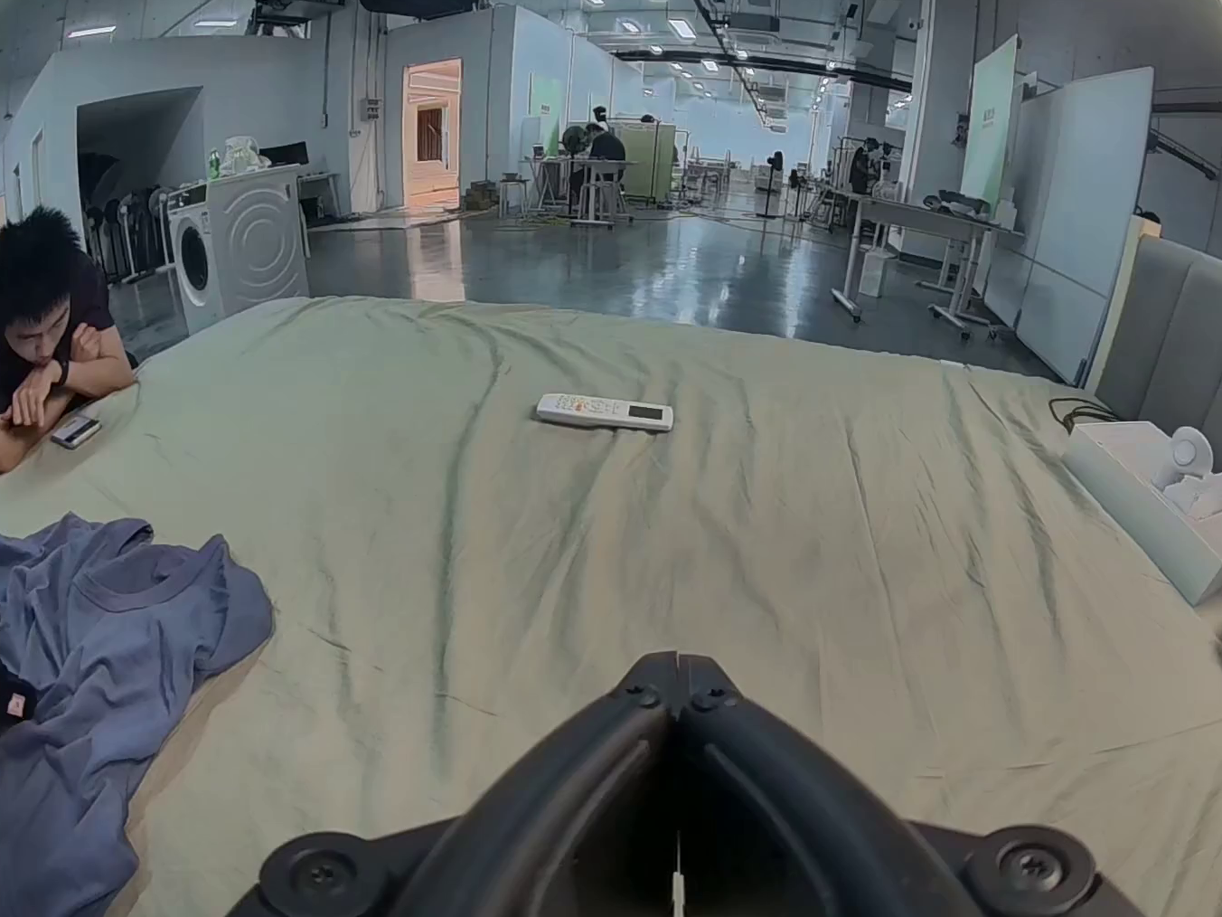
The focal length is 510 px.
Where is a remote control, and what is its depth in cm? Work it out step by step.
Location: (586, 411)
Edge pixels: (536, 406), (671, 420)
Span in the image = √((671 - 536)² + (420 - 406)²) = 136 px
Physical span ≈ 15.7 cm
Depth = focal length · physical span / span in the image = 510 · 15.7 / 136 = 58.9 cm
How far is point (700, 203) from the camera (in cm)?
606.0
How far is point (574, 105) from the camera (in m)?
5.99
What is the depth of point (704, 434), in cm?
57.9
